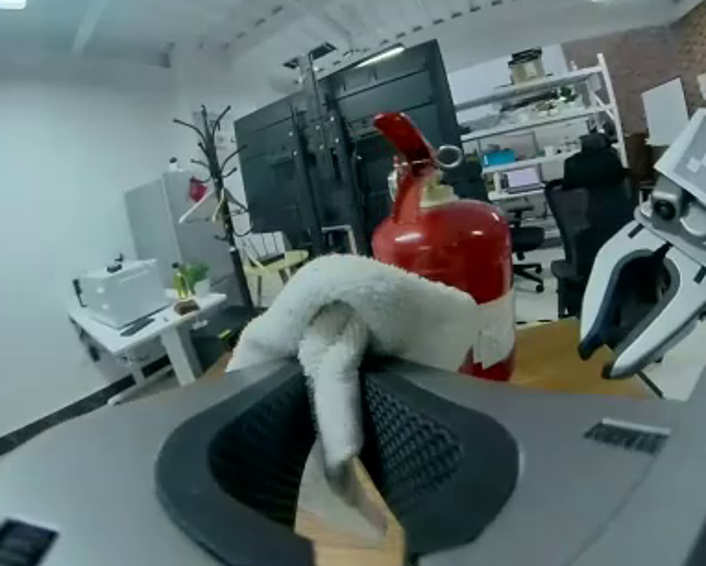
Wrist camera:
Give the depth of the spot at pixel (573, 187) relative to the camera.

1.21 meters

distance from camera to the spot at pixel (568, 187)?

1.23 meters

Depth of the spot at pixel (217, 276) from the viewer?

1.88 meters

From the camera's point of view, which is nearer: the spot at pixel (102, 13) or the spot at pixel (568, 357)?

the spot at pixel (568, 357)

